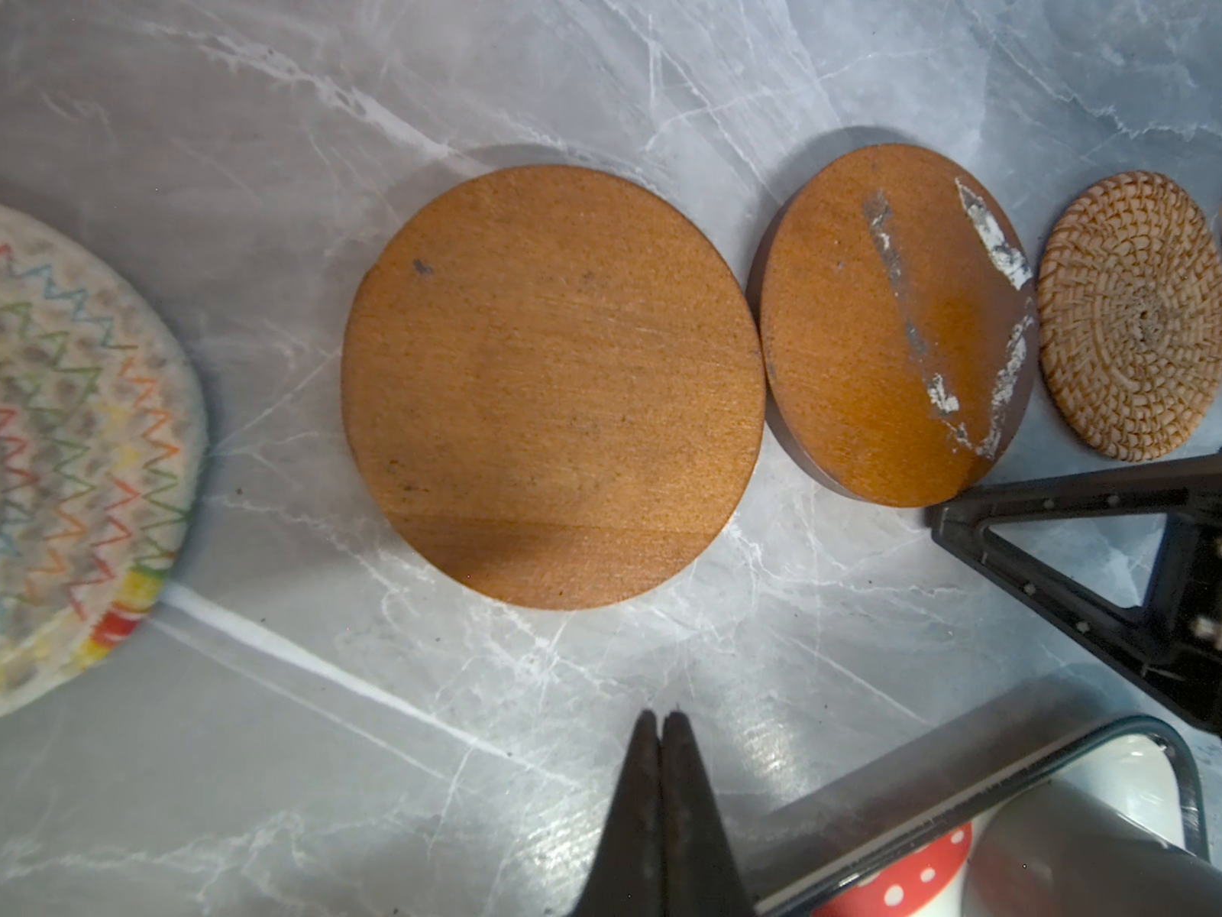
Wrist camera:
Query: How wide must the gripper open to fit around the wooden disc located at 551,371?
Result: ~4 inches
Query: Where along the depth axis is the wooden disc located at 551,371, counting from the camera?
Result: ~5 inches
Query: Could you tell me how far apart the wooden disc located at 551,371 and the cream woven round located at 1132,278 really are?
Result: ~9 inches
